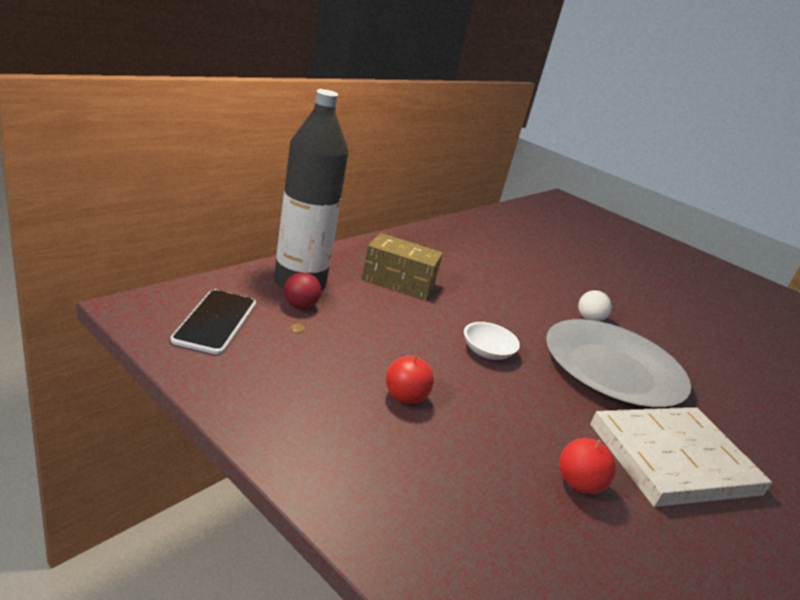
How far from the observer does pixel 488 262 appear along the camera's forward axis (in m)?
1.259

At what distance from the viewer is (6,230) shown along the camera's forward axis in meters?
2.457

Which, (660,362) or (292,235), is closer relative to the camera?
(292,235)

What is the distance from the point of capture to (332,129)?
891 millimetres

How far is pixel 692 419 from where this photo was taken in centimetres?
87.1

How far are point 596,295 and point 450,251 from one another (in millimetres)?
314

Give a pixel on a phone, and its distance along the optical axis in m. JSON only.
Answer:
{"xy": [214, 322], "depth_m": 0.865}

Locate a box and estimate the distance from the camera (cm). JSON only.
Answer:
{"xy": [678, 456], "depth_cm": 79.1}

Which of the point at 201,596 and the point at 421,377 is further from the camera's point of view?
the point at 201,596

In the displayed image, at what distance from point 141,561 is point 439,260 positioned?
3.125ft

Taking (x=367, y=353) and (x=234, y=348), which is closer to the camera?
(x=234, y=348)

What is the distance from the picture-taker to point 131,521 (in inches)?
55.83

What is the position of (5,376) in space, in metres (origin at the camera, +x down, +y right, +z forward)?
(0.219, -1.127, 1.762)

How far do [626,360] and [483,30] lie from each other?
4.870 metres

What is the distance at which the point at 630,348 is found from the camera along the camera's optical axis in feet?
3.434

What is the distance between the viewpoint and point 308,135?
0.887 metres

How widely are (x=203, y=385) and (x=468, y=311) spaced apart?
47.8 centimetres

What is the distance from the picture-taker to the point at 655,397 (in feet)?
3.044

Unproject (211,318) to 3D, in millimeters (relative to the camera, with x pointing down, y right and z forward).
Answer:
(26, -267, 872)
